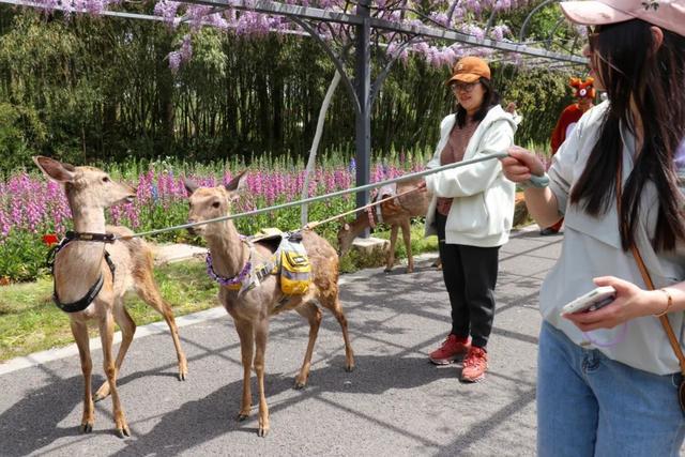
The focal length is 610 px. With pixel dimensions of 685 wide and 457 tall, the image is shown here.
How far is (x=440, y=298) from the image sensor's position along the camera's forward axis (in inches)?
239

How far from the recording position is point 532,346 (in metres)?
4.68

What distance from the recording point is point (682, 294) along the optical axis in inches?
57.2

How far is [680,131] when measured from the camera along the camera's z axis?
150cm

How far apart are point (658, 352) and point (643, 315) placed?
0.14 metres

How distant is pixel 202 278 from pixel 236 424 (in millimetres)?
3061

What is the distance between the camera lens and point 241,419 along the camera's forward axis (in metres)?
3.54

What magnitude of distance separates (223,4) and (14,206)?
130 inches

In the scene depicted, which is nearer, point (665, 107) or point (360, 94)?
point (665, 107)

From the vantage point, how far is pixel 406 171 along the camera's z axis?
33.4 feet

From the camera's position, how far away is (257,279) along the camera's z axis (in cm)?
346

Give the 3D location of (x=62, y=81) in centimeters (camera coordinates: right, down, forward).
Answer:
(-555, -291, 1206)

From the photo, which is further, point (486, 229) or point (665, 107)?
point (486, 229)

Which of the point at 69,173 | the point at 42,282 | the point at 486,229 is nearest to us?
the point at 69,173

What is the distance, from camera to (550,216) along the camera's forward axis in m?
1.87

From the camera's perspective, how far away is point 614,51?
1.51 m

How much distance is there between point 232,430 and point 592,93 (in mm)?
6489

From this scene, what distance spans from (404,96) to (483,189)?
34.9ft

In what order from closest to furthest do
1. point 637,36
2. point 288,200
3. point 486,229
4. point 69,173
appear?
point 637,36
point 69,173
point 486,229
point 288,200

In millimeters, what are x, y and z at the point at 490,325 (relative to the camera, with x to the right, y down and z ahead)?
(992, 652, 4070)

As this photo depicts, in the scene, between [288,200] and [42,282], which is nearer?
[42,282]

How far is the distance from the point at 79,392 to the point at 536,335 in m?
3.42

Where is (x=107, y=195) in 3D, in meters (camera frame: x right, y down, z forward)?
(-1.29, -0.18, 3.34)
